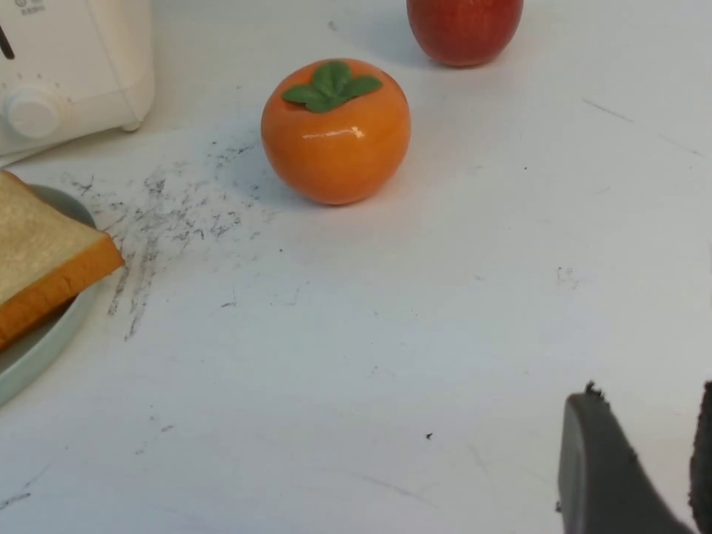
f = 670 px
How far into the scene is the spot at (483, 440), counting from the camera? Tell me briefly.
249 mm.
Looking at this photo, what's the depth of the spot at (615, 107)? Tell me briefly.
The depth is 406 mm.
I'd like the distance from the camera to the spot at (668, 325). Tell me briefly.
That's 275 mm.
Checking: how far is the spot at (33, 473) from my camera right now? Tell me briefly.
Estimated at 272 mm.
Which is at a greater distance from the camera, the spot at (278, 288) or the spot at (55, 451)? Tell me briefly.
I'd go with the spot at (278, 288).
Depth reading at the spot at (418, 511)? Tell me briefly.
232 mm or so.
